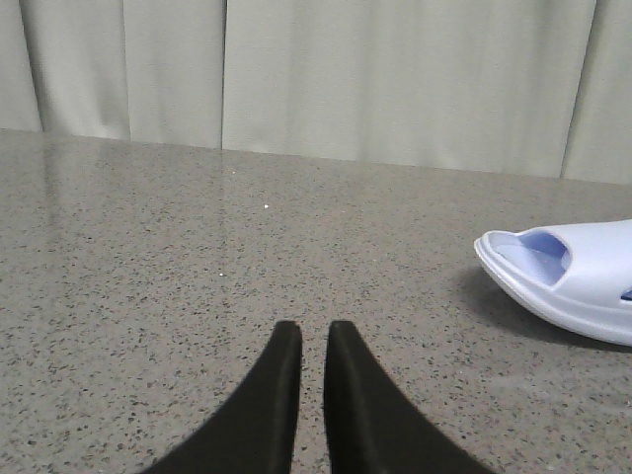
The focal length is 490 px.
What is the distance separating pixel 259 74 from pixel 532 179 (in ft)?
1.21

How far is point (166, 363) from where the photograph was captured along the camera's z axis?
247mm

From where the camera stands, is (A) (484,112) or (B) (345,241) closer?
(B) (345,241)

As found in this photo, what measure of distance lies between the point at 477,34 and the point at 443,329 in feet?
1.37

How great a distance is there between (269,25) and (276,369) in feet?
1.83

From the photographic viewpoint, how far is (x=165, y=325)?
10.88 inches

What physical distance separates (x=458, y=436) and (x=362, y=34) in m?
0.49

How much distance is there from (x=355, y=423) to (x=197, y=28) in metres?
0.60

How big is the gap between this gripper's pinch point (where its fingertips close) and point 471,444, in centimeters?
13.6

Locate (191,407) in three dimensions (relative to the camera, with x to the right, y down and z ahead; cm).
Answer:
(-5.7, 8.6, 22.2)

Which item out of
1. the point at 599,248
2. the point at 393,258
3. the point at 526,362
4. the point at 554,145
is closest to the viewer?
the point at 526,362

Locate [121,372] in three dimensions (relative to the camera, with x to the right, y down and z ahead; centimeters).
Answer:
(-9.5, 7.6, 23.9)

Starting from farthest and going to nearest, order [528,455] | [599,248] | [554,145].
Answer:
1. [554,145]
2. [599,248]
3. [528,455]

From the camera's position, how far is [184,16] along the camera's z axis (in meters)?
0.59

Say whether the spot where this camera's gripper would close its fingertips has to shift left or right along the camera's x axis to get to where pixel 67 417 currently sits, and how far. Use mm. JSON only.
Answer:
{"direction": "left", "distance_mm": 107}

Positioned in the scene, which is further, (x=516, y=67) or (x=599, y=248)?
(x=516, y=67)

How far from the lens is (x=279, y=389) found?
0.08m

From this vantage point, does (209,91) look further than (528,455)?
Yes

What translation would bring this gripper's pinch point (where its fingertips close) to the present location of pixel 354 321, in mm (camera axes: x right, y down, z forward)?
(23, 30, 177)

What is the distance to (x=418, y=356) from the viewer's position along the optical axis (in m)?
0.27

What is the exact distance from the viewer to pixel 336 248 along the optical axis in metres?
0.39

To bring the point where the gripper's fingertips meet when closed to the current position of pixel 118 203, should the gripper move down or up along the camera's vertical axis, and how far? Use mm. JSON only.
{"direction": "up", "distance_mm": 45}

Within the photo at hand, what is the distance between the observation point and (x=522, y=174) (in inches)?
25.19

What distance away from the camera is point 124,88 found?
24.89 inches

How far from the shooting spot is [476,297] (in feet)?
1.09

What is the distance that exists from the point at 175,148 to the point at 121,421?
46.4cm

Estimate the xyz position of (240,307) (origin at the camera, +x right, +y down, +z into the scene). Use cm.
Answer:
(-4.7, 5.5, 29.9)
